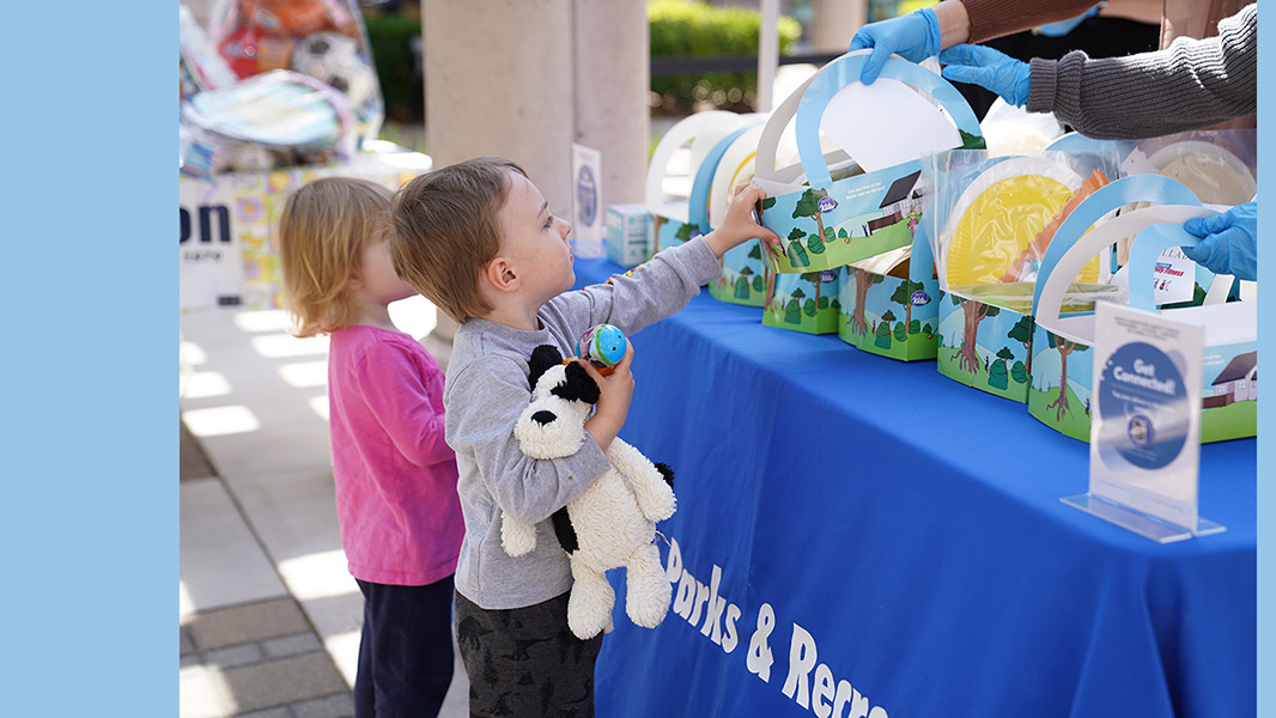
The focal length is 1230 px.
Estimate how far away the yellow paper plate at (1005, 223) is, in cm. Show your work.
Edge pixels: (1041, 157), (951, 289)
True size ≈ 21.9 cm
Apparent size = sqrt((1041 - 951)^2 + (289 - 157)^2) = 160 px
Distance from the camera = focal length * true size / apparent size = 1230 * 21.9 / 160 = 168.4 cm
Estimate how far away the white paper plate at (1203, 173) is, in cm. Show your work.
Edge pixels: (1168, 144), (1250, 200)
True size ≈ 14.7 cm
Apparent size = sqrt((1250 - 1168)^2 + (200 - 144)^2) = 99 px
Distance from the camera = focal length * true size / apparent size = 1230 * 14.7 / 99 = 182.6 cm
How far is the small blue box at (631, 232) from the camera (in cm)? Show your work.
Edge pixels: (628, 204), (628, 268)
True size ≈ 13.1 cm
Apparent size = 268 - 204 = 64 px
Distance from the camera = focal length * true size / apparent size = 1230 * 13.1 / 64 = 251.8 cm
